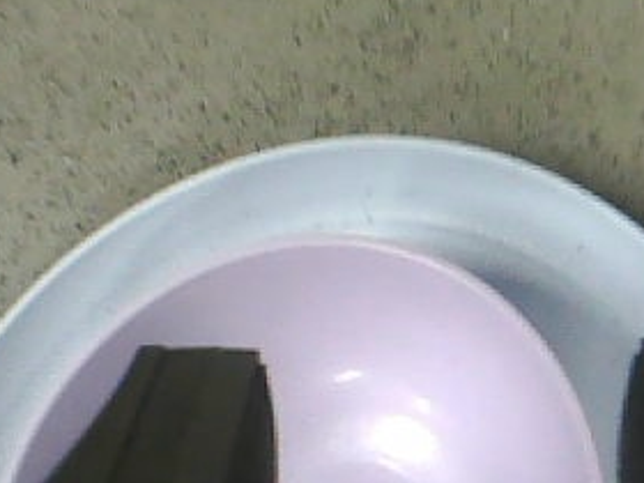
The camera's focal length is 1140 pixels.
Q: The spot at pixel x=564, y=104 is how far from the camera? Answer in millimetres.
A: Its depth is about 356 millimetres.
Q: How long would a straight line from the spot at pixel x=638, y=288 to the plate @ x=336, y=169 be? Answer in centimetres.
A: It comes to 9.3 centimetres.
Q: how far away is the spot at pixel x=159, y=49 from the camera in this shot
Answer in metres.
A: Estimated at 0.403 metres.
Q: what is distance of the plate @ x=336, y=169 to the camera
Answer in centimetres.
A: The plate @ x=336, y=169 sits about 33.3 centimetres away.
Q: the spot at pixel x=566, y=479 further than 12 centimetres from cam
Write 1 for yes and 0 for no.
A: 1
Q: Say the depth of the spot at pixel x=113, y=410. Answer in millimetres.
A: The camera is 105 millimetres from the spot at pixel x=113, y=410.
